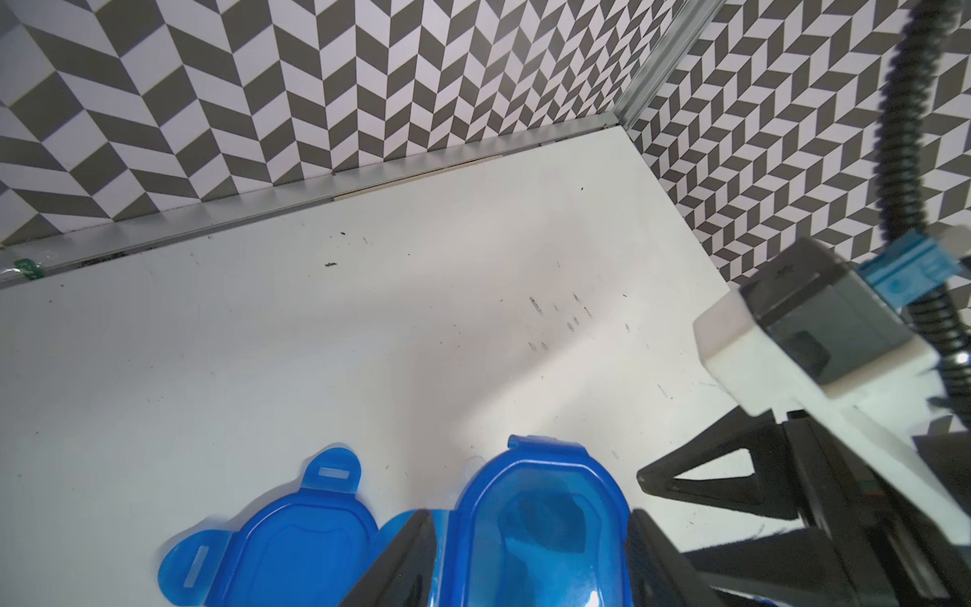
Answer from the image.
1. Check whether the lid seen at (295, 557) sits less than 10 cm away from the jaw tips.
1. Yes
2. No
2.
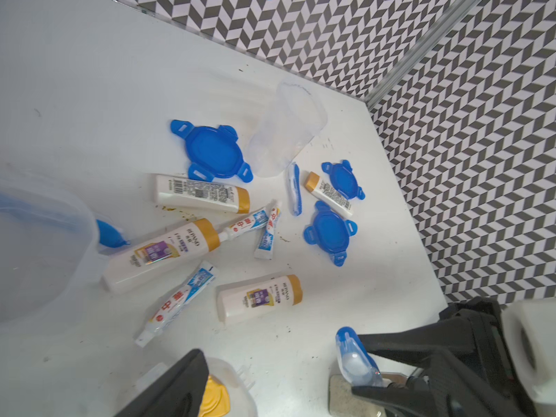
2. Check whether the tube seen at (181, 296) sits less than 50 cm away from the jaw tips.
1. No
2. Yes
2.
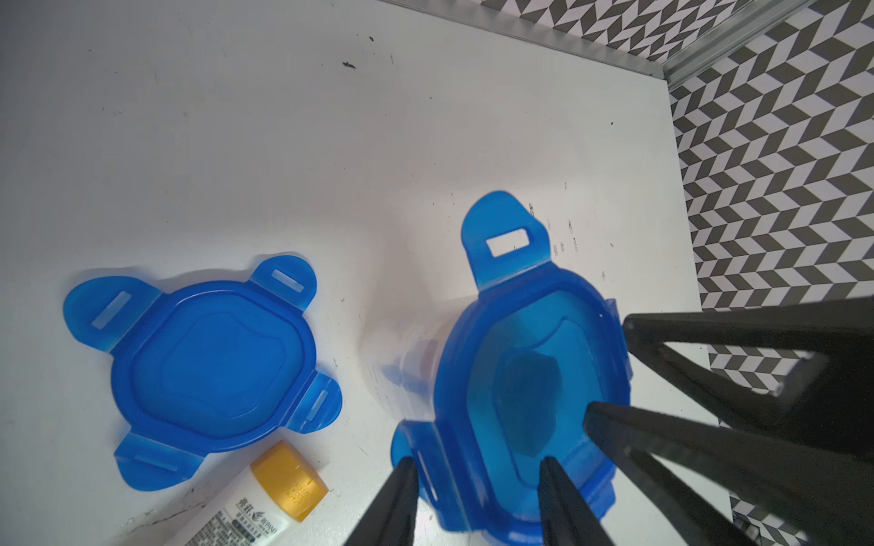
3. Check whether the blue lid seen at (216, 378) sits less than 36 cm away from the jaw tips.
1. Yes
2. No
1.
